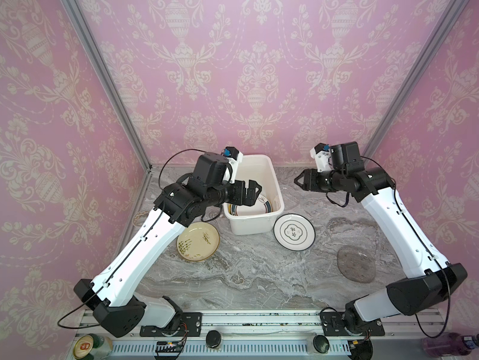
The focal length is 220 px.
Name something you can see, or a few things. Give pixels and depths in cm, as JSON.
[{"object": "purple water bottle", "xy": [434, 345], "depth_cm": 67.9}, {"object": "clear glass plate", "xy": [356, 263], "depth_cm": 89.0}, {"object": "green can bottle", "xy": [91, 346], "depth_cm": 62.5}]
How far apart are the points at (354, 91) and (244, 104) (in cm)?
46.7
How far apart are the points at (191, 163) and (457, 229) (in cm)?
115.4
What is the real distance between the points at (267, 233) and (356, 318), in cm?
43.5
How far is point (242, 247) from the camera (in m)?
0.94
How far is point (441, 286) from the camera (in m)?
0.40
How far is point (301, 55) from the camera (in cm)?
83.4
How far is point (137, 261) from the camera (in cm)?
40.4
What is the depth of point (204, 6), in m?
0.72
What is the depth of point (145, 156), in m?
1.21
